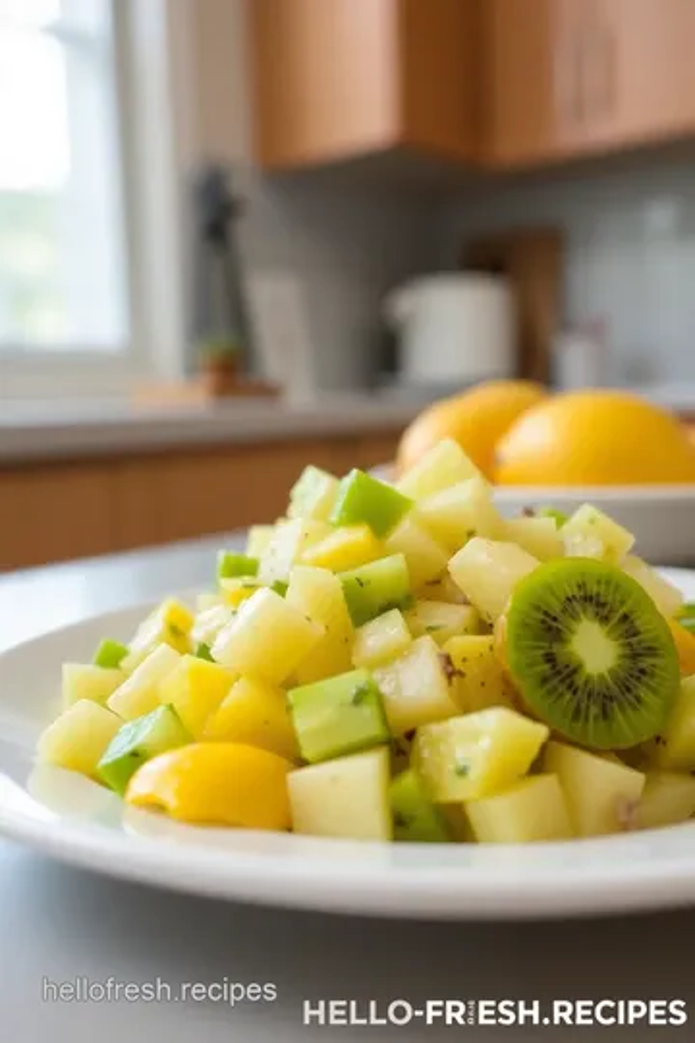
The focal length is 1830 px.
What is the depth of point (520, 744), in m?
0.47
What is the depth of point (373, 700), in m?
0.49
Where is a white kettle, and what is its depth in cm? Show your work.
Location: (454, 329)
Edges: (387, 321), (516, 327)
Apparent size = sqrt((516 - 387)^2 + (327 - 321)^2) = 129 px
Actual size ≈ 18.1 cm
Distance = focal length * actual size / apparent size = 1830 * 18.1 / 129 = 256.8 cm
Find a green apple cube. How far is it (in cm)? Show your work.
Location: (338, 715)
Edges: (294, 729), (381, 704)
Apparent size = sqrt((381 - 294)^2 + (729 - 704)^2) = 91 px
Actual size ≈ 2.4 cm
Distance = focal length * actual size / apparent size = 1830 * 2.4 / 91 = 48.3 cm
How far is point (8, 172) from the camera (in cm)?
216.2
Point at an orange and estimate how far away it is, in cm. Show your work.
Location: (470, 422)
Edges: (398, 454), (543, 389)
Apparent size = sqrt((543 - 398)^2 + (454 - 389)^2) = 159 px
Actual size ≈ 7.4 cm
Distance = focal length * actual size / apparent size = 1830 * 7.4 / 159 = 85.2 cm
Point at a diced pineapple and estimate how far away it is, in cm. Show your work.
Location: (475, 754)
Edges: (417, 771), (549, 732)
Apparent size = sqrt((549 - 417)^2 + (771 - 732)^2) = 138 px
Actual size ≈ 3.5 cm
Distance = focal length * actual size / apparent size = 1830 * 3.5 / 138 = 46.4 cm
